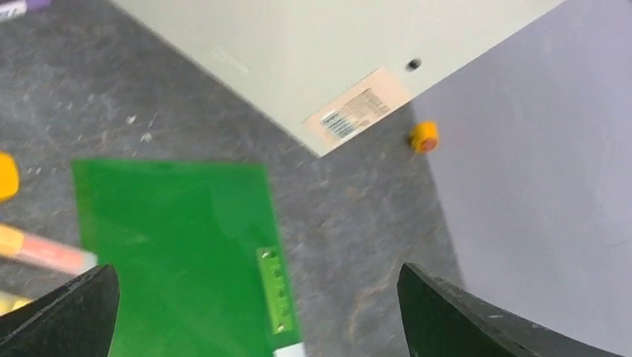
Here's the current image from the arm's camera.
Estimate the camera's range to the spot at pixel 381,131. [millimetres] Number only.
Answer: 861
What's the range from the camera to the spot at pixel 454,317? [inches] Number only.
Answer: 4.3
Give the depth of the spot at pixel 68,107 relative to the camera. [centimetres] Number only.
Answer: 45.8
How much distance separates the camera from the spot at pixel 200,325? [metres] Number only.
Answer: 0.479
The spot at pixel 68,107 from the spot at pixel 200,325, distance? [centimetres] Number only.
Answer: 25.4
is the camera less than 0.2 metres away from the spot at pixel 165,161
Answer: Nope
